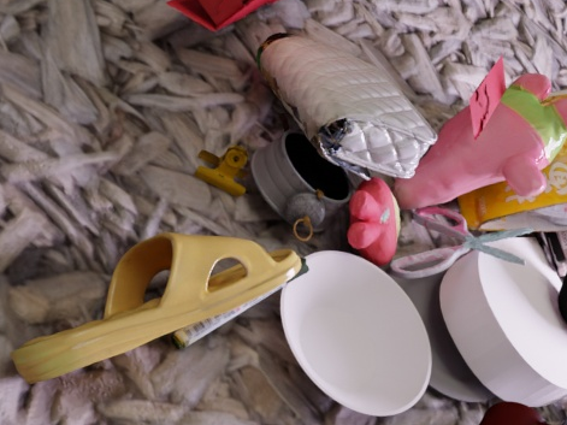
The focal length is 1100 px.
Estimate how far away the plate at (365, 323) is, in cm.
106.2
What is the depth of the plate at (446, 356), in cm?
118.2
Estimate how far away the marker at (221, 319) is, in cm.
98.3
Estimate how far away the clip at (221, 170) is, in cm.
106.4
